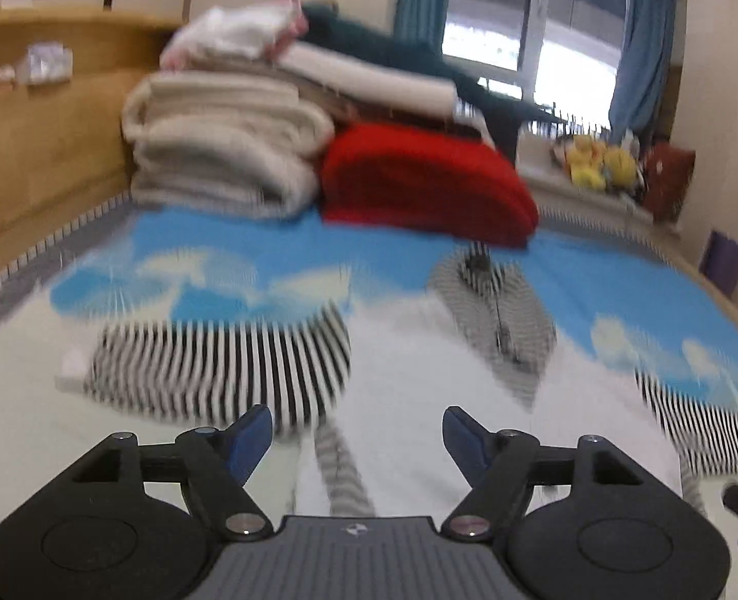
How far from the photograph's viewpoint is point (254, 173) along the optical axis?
34.07 inches

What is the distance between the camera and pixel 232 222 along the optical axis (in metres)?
0.889

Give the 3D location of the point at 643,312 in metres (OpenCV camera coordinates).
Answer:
(0.699, 0.021, 0.785)

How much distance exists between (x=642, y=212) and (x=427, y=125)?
1.117 m

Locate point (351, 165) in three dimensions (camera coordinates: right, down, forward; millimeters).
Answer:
(-41, -320, 864)

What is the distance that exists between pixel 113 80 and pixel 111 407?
36.78 inches

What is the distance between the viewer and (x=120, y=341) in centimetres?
46.7

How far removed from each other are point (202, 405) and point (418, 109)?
0.850 m

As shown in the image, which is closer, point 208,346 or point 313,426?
point 313,426

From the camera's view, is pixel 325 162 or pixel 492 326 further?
pixel 325 162

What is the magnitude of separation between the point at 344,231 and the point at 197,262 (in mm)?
363

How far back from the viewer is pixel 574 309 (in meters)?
0.739

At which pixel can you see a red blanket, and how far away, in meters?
[420,182], 0.882 meters

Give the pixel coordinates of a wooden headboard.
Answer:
(36, 157)

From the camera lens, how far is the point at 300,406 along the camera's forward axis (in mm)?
419

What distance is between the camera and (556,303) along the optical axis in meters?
0.749

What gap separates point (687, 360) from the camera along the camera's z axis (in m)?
0.621

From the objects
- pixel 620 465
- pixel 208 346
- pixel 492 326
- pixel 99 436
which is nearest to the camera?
pixel 620 465

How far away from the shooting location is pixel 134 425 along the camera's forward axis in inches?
14.06
